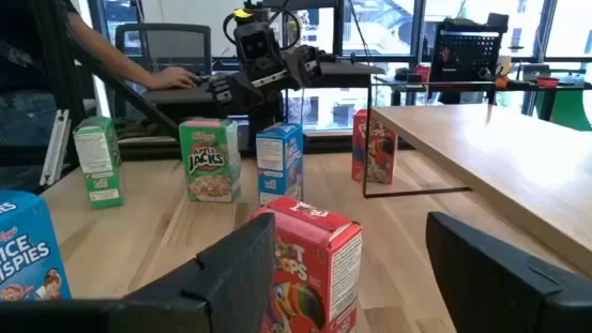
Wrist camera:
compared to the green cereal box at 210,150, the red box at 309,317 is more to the right in this shot.
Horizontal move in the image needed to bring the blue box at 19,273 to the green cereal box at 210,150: right.
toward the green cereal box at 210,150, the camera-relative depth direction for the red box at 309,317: farther
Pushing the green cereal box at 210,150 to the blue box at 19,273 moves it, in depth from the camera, closer
